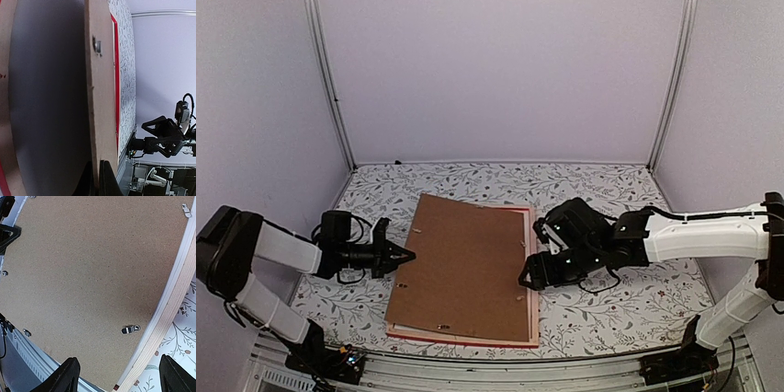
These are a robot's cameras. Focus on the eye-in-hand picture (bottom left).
[request] Right or left: which way to slide the gripper toward the turn clip seen at column 130, row 329?
[reply] Right
[request] Work out how far the turn clip seen at column 130, row 329 is from the camera's viewpoint. Give it in cm.
[reply] Around 16.9 cm
